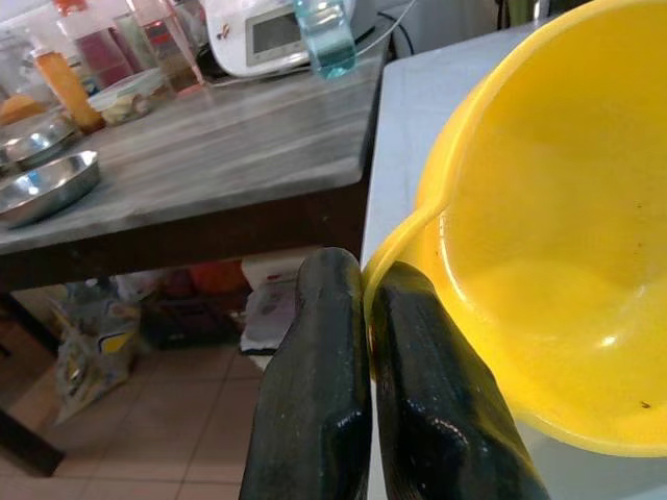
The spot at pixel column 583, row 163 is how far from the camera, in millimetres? Maybe 143 millimetres.
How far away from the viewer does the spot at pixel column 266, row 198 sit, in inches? About 14.9 inches from the camera.
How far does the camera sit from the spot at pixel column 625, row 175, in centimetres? 14.4 centimetres or so.
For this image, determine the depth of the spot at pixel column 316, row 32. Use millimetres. That's 576 millimetres.
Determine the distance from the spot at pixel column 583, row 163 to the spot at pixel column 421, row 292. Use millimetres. Best guess: 100 millimetres.
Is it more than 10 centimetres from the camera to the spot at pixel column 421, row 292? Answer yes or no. no
